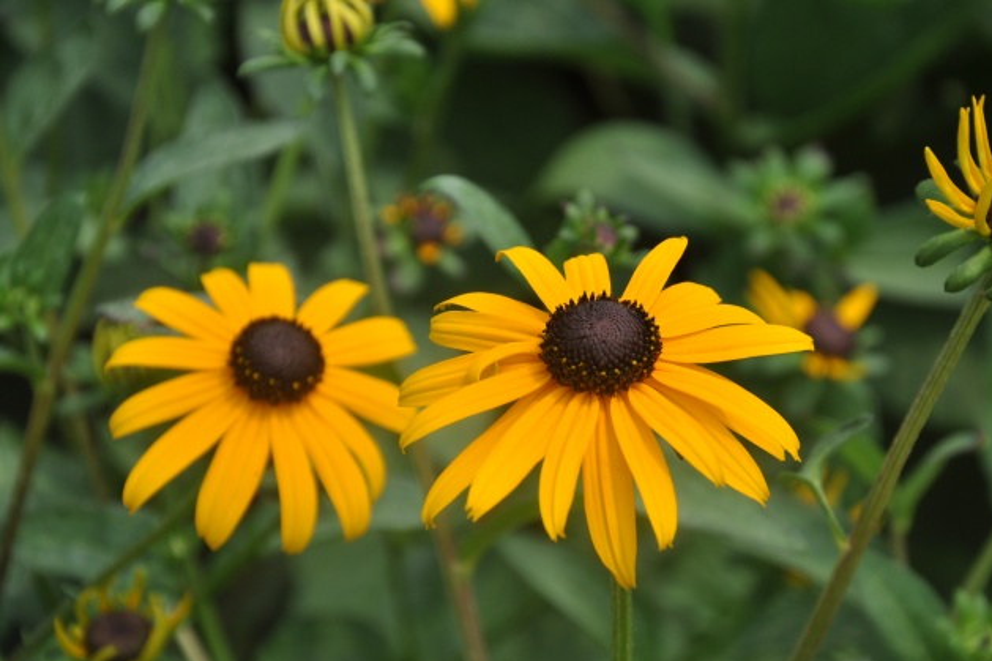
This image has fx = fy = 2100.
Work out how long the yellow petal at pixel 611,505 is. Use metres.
0.026 metres
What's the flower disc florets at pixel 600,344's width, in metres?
0.017 metres
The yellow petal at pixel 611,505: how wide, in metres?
0.007 metres
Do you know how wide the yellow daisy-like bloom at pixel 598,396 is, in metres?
0.059 metres
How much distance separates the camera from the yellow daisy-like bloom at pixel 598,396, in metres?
0.304 metres
